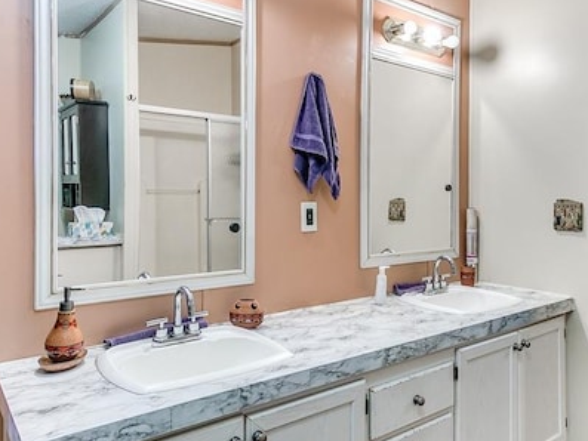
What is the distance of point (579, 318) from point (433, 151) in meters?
1.07

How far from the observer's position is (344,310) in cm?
205

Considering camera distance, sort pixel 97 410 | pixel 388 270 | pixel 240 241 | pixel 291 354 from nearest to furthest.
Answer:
1. pixel 97 410
2. pixel 291 354
3. pixel 240 241
4. pixel 388 270

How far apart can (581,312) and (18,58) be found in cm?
246

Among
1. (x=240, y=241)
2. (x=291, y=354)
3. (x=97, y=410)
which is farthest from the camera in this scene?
(x=240, y=241)

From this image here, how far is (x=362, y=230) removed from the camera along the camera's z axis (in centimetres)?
225

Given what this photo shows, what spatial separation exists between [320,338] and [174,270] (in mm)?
576

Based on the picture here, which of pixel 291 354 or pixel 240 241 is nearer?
pixel 291 354

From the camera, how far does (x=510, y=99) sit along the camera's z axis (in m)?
2.45

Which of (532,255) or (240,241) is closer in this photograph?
(240,241)

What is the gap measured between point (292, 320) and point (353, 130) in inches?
35.4

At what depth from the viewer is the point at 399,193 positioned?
2.39 metres

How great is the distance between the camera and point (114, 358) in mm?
1460

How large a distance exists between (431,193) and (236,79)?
1.20m

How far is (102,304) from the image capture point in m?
1.64

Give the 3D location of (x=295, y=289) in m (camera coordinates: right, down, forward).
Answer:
(0.01, 0.29, 2.06)

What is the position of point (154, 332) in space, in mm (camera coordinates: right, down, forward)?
(-454, 367, 1661)

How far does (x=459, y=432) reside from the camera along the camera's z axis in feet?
5.89

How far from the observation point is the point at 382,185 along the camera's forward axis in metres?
2.32

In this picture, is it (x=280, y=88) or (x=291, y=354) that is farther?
(x=280, y=88)

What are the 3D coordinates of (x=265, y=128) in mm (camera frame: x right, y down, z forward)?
(-108, -374, 1959)

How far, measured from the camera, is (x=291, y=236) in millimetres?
2043

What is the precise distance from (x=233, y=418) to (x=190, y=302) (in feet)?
1.58
